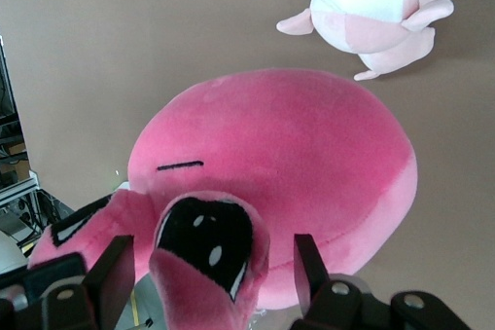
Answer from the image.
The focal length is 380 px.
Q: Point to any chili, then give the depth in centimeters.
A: I'd need a view that shows the chili, and this one doesn't.
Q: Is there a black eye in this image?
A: Yes.
